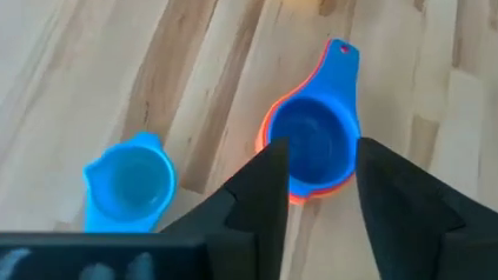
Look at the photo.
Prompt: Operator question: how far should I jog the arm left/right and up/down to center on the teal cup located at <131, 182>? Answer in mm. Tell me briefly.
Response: Shift it 140 millimeters left and 119 millimeters down.

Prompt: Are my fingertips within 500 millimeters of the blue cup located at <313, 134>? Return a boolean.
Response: True

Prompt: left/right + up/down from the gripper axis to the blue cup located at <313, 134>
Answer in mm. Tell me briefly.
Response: The gripper should go 7 millimeters right and 89 millimeters down.

